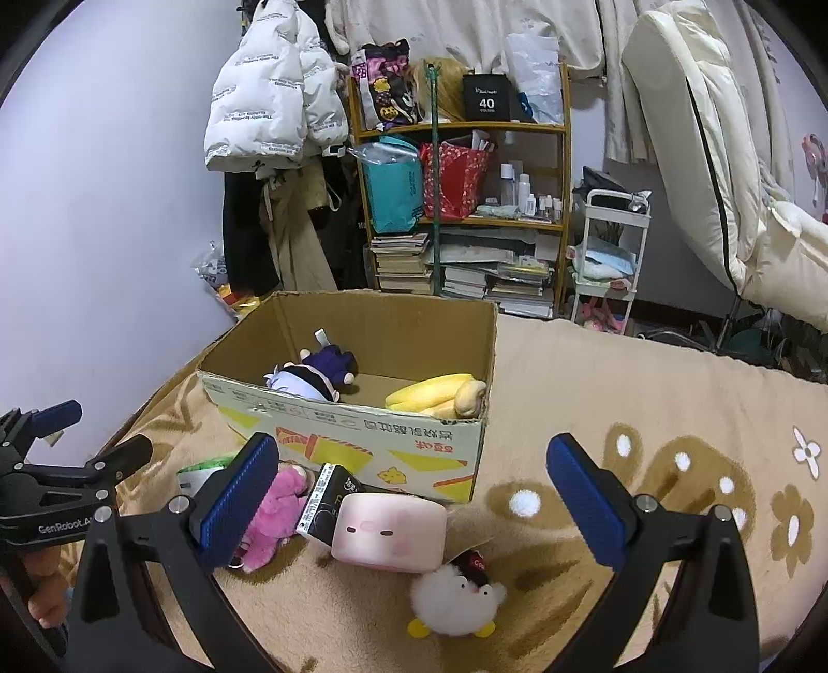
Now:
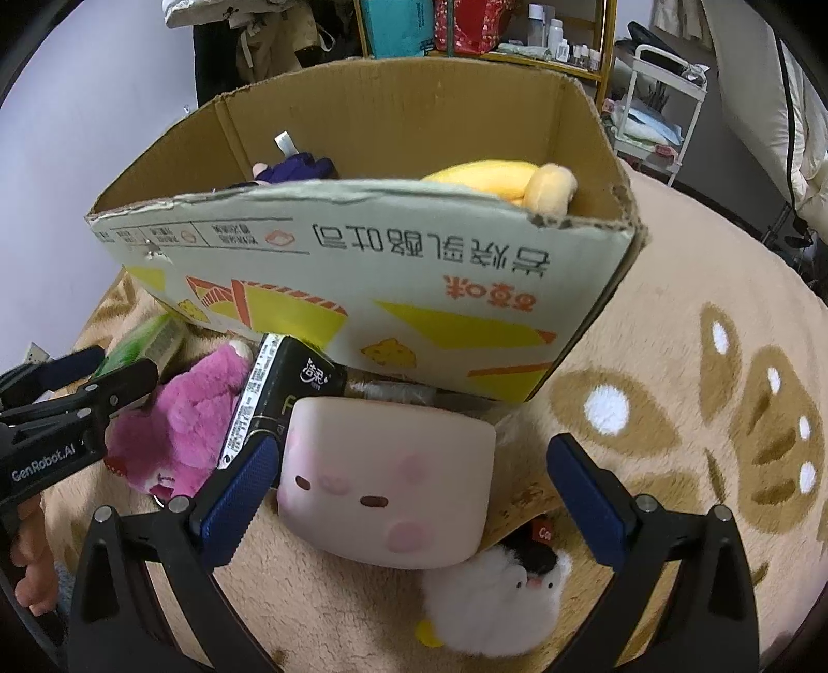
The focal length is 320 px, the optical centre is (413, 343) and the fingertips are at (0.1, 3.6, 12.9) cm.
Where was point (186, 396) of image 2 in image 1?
[273, 493]
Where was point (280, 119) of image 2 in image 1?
[318, 318]
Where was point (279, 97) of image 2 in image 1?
[319, 305]
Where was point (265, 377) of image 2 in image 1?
[326, 485]
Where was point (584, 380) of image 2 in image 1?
[509, 488]
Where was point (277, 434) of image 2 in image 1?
[332, 512]
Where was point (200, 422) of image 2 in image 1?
[282, 507]
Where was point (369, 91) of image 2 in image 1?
[378, 311]
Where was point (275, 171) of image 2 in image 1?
[315, 357]
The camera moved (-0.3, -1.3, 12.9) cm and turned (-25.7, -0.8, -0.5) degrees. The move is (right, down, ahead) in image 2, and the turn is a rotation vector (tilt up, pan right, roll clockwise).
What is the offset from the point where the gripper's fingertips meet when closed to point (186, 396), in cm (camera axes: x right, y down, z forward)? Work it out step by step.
Same point in image 1: (273, 493)
Lens distortion: too large to triangulate
Depth by eye ~ 12.6 cm
Right of the camera ~ -11.1 cm
Down from the camera ~ 2.6 cm
From the fingertips = (right, down, depth) - fingertips = (-11.1, 2.6, 12.6) - (0.1, 3.6, 12.9) = (-11.2, -1.0, -0.3) cm
Would the fingertips close on that exact spot? no
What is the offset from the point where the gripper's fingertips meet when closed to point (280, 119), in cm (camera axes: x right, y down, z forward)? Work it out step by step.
Same point in image 1: (318, 318)
Lens distortion: too large to triangulate
Depth by eye ~ 17.7 cm
Right of the camera ~ -9.7 cm
Down from the camera ~ -16.4 cm
From the fingertips = (right, down, depth) - fingertips = (-9.7, -16.4, 17.7) - (0.1, 3.6, 12.9) = (-9.8, -20.0, 4.8) cm
Would the fingertips close on that exact spot? no
